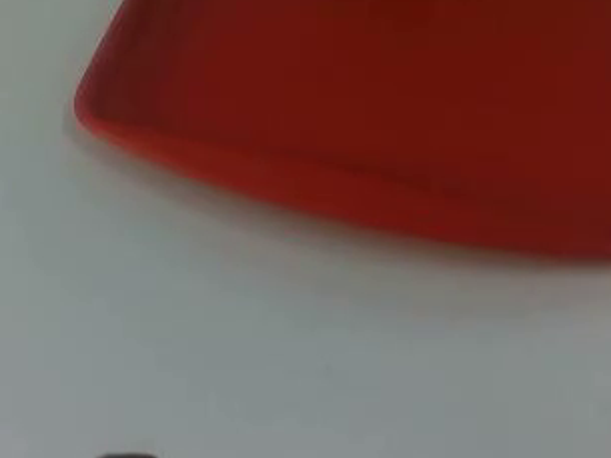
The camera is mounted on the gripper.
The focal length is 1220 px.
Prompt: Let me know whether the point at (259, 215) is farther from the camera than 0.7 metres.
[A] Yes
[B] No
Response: B

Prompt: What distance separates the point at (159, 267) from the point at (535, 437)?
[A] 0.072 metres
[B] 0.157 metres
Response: B

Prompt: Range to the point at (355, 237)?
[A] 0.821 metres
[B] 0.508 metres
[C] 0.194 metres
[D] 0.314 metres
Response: B

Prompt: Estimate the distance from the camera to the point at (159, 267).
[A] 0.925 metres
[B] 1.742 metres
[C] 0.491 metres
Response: C

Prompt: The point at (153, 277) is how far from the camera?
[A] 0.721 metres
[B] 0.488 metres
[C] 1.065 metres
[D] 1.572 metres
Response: B

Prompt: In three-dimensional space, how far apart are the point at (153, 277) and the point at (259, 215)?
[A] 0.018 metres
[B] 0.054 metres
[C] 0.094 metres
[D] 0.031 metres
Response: B

